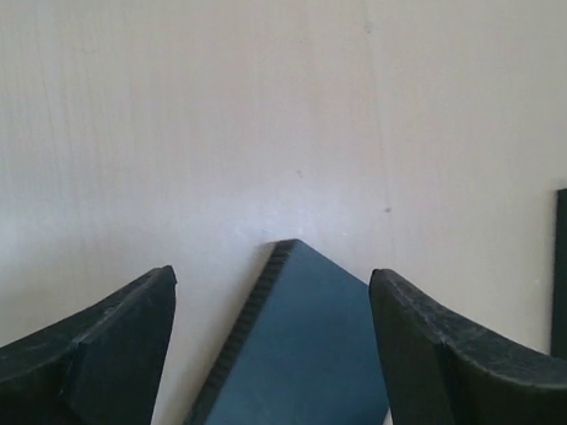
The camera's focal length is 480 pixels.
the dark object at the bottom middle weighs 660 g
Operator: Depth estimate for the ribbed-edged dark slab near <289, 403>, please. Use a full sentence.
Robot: Measured from the camera, the ribbed-edged dark slab near <289, 403> is 23.9 centimetres away.
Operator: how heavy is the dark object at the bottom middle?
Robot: 660 g
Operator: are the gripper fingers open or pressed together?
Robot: open, with a gap between
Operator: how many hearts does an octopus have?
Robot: an octopus has three hearts.
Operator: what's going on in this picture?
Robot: two black gripper fingers are over a pale surface with a dark slab-like object between them, and part of another dark thing shows at the right edge.
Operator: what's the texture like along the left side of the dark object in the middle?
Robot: it has fine ridges running along it.
